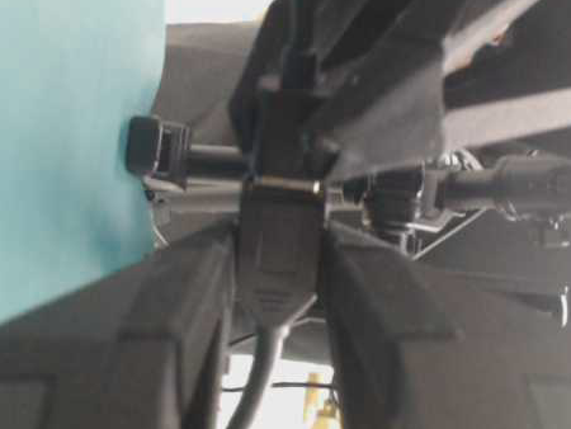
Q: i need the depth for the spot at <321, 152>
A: 5.9 inches
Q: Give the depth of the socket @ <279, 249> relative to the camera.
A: 6.2 inches
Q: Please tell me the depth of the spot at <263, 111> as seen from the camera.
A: 6.1 inches
